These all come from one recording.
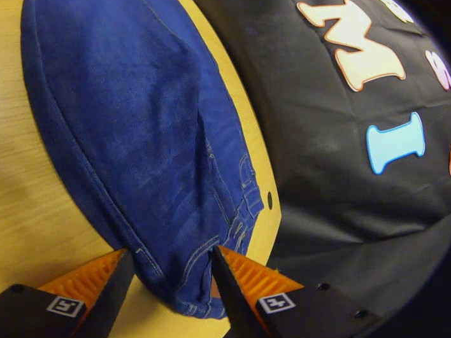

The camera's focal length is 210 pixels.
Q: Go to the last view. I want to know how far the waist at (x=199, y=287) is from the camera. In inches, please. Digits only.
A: 7.1
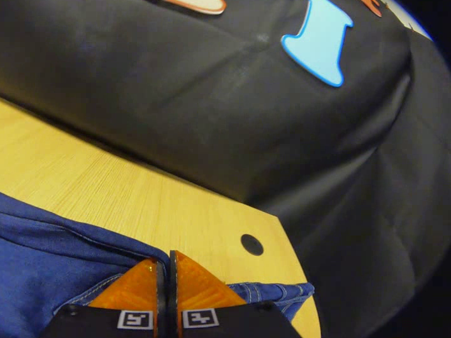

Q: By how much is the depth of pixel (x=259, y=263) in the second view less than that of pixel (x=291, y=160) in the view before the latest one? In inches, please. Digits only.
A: 13.6
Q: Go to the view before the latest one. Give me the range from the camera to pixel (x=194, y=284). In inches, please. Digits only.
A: 6.8
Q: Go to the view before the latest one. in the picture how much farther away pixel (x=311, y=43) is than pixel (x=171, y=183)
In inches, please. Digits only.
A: 12.2
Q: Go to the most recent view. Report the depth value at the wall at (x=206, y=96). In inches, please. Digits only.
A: 12.6
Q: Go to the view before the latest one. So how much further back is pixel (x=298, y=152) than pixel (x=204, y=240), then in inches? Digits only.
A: 17.5
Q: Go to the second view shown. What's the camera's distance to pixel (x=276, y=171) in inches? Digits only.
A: 18.3
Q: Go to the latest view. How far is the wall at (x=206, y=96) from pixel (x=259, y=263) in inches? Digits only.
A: 13.3
